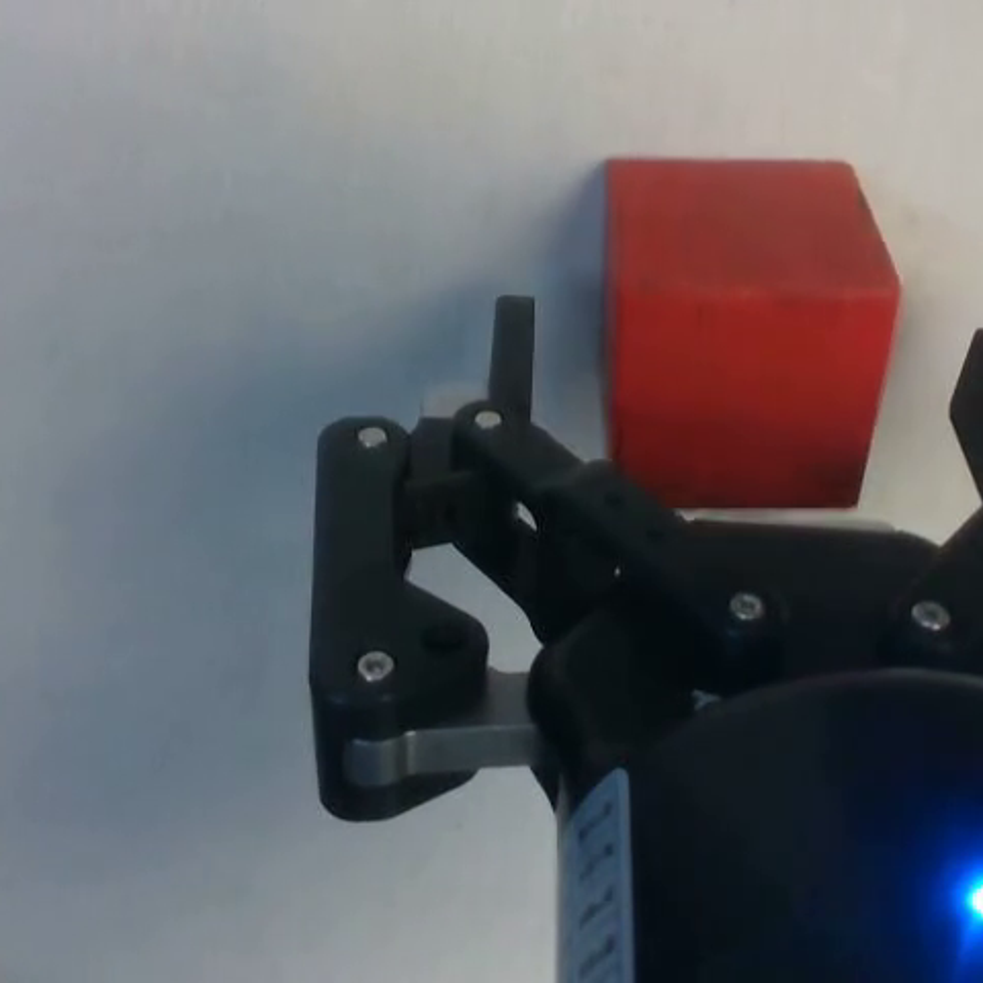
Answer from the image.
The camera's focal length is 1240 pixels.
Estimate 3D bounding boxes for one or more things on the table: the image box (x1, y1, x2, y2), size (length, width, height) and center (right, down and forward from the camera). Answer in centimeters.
red cube: [606, 160, 901, 508]; [4.9, 4.9, 5.3]; [4.6, -3.2, 24.1] cm

